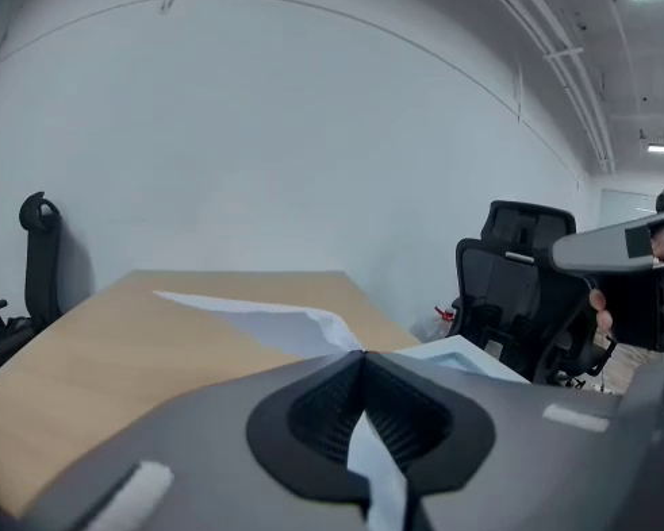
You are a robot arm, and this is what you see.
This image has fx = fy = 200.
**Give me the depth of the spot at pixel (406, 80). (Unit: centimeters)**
about 83.0cm

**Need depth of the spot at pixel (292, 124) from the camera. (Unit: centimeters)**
about 79.3cm

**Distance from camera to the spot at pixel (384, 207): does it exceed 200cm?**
no

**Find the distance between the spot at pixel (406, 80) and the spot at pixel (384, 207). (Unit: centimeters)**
about 76.0cm

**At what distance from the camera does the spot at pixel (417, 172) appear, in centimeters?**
about 100.3cm

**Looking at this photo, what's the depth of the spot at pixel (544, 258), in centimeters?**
about 42.2cm

